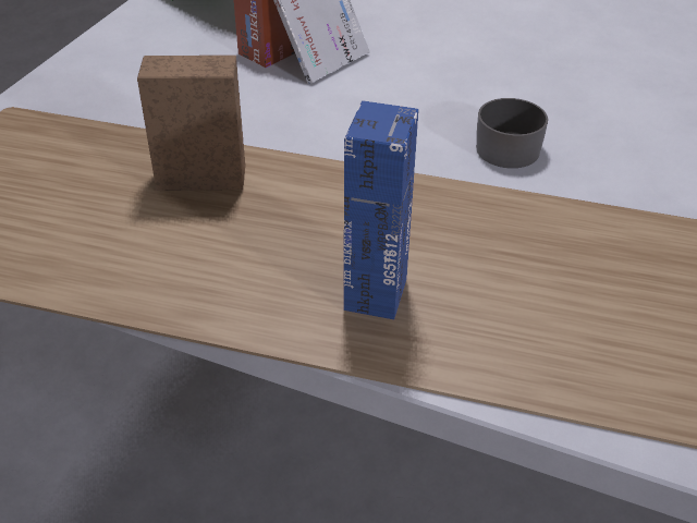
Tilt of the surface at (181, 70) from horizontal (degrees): 0
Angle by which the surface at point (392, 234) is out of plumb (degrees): 0
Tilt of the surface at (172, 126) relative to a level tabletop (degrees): 90
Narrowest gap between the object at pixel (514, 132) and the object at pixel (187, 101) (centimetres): 17.8
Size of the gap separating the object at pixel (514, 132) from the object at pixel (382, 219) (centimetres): 14.9
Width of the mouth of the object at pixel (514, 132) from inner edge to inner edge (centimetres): 4.9
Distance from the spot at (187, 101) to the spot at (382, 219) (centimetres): 18.1
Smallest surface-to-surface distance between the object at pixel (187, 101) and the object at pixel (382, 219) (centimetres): 12.0
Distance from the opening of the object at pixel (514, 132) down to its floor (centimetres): 2.7
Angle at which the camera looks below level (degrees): 42
